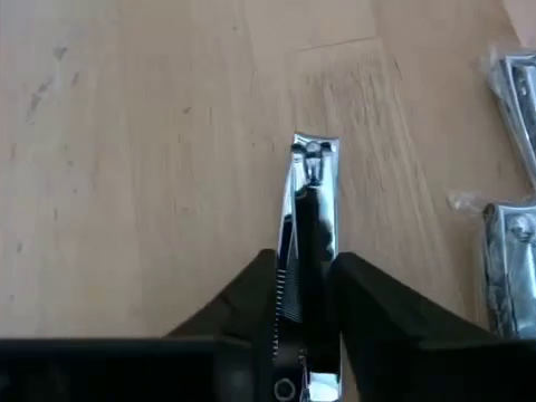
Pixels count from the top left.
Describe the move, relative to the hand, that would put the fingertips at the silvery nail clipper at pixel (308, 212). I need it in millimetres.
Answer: 0 mm right, 20 mm up and 8 mm back to reach the silvery nail clipper at pixel (308, 212).
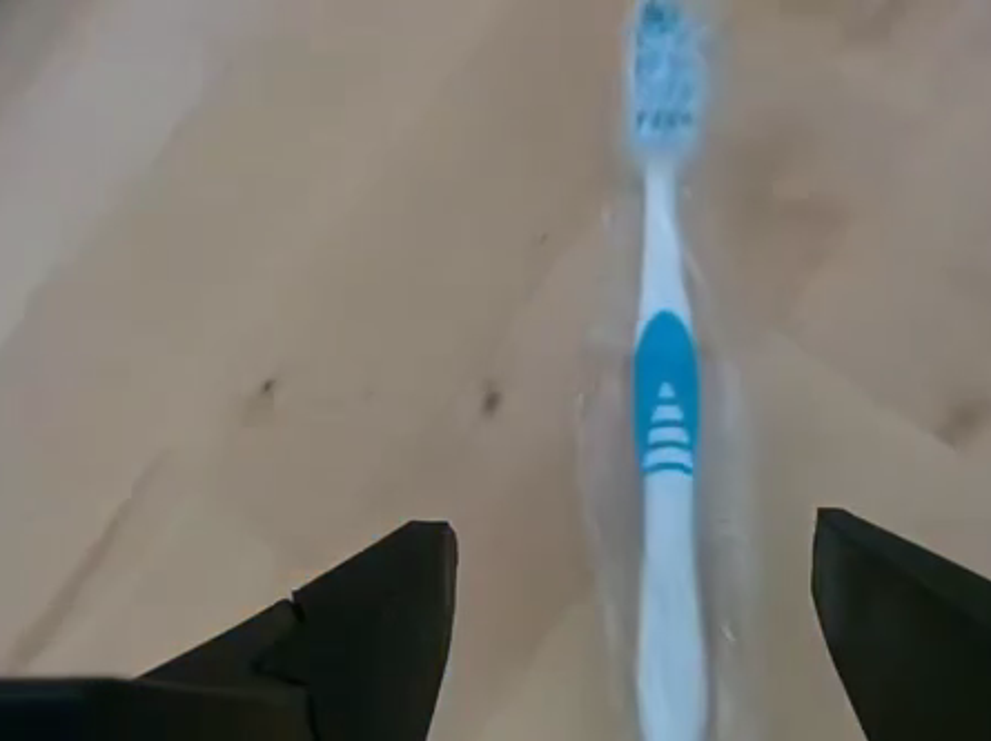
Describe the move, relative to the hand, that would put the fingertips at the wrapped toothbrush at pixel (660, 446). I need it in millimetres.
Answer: 8 mm right, 0 mm up and 33 mm forward to reach the wrapped toothbrush at pixel (660, 446).
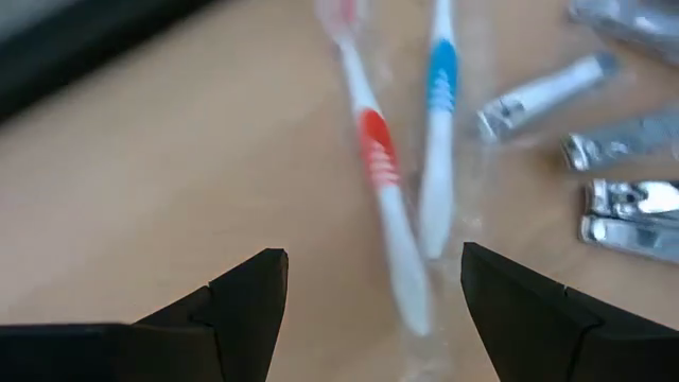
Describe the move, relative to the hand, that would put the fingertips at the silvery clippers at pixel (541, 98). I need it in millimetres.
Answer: 73 mm right, 45 mm up and 51 mm forward to reach the silvery clippers at pixel (541, 98).
